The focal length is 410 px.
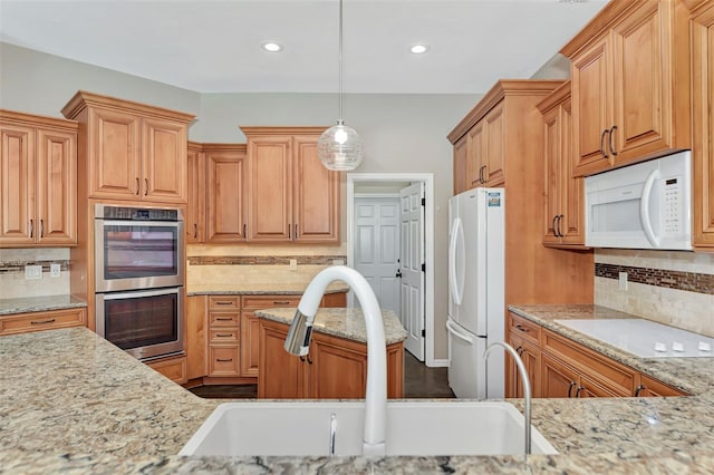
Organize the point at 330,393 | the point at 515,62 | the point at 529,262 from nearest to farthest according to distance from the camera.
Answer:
the point at 330,393 → the point at 529,262 → the point at 515,62

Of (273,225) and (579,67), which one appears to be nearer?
(579,67)

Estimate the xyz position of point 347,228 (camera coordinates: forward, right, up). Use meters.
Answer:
(4.45, -0.10, 0.10)

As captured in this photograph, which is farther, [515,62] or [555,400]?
[515,62]

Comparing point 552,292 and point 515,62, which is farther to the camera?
point 515,62

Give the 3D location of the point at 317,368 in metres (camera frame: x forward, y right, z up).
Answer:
(2.28, -0.22, -0.73)

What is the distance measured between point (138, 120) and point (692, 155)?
11.9ft

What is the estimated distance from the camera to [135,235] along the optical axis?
10.8 ft

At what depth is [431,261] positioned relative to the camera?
4438mm

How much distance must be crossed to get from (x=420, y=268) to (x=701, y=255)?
8.94ft

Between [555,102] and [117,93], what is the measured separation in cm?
381

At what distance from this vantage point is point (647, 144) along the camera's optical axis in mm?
1821

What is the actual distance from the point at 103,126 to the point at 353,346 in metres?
2.65

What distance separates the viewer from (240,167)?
4254mm

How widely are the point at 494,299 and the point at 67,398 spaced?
249 centimetres

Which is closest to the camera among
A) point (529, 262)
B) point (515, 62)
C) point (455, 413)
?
point (455, 413)

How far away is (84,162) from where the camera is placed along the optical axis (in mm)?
3160

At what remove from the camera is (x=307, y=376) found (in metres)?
2.33

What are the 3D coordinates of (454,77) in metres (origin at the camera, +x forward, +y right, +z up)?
(4.01, 0.96, 1.58)

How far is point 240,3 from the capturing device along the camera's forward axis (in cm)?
279

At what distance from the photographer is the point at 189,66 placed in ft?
12.4

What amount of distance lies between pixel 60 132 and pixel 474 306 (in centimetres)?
344

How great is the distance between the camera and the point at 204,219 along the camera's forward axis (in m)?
4.20
